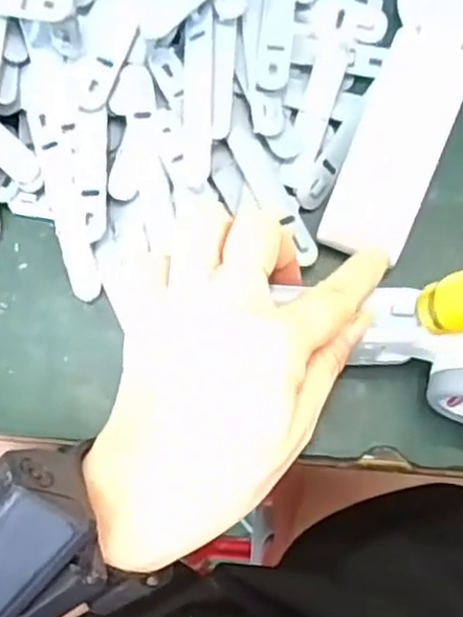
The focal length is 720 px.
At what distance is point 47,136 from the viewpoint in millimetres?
360

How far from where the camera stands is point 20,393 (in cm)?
34.0

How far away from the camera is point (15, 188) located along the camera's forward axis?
36.7 centimetres

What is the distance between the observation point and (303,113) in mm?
370

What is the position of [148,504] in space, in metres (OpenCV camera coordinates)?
(-0.029, 0.069, 0.243)

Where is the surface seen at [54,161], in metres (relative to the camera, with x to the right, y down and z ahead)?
(-0.084, -0.066, 0.358)

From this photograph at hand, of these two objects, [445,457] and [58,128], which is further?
[58,128]

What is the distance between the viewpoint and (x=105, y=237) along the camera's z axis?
0.354 meters

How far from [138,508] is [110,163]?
18.0cm

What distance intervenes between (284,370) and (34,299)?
155 mm

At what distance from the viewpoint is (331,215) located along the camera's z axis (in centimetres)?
34.7

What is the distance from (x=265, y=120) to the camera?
1.184ft

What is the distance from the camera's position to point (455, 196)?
14.36 inches

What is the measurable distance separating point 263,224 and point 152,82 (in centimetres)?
12.2

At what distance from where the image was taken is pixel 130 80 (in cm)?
36.3

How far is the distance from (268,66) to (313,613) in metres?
0.308

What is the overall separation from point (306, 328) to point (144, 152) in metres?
0.143

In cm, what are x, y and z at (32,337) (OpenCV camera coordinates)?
(-9.5, 1.6, 34.8)

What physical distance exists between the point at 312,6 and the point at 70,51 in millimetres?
120

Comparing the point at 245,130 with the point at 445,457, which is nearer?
the point at 445,457
